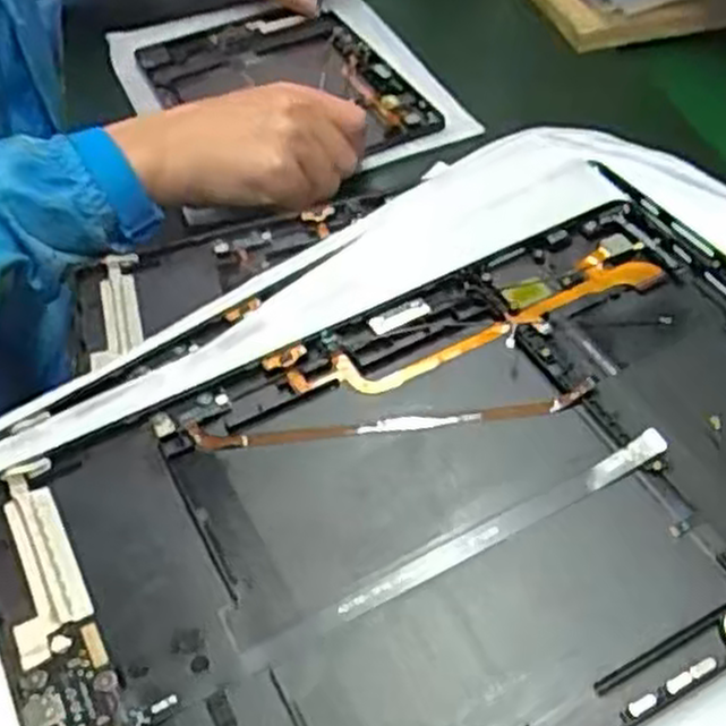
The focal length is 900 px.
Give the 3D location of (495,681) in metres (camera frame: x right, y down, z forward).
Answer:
(0.032, 0.077, 0.208)

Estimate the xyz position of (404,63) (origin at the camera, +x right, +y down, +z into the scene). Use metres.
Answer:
(0.031, -0.199, 0.630)

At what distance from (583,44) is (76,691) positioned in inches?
20.89

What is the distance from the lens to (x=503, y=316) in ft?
0.949

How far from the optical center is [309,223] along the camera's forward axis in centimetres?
38.2

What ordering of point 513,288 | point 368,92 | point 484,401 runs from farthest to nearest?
point 368,92
point 513,288
point 484,401

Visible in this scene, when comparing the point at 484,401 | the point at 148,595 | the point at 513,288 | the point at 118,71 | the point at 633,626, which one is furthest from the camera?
the point at 118,71

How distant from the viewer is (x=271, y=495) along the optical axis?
0.844 feet

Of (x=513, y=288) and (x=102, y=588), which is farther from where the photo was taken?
(x=513, y=288)

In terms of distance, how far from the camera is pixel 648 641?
20.8cm

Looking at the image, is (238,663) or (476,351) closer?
(238,663)

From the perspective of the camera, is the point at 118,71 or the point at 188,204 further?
the point at 118,71

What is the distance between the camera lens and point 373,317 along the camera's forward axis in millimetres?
294

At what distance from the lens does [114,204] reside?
48.4 cm

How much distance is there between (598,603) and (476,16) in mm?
585

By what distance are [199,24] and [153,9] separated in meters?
0.080

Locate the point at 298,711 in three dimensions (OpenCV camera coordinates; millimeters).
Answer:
(-15, 84, 210)

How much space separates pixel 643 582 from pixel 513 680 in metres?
0.043

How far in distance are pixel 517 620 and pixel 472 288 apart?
11.9cm

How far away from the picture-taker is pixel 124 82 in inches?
27.07

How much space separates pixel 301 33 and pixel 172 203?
224mm

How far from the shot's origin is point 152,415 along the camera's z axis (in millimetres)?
279

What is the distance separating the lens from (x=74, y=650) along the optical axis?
230mm
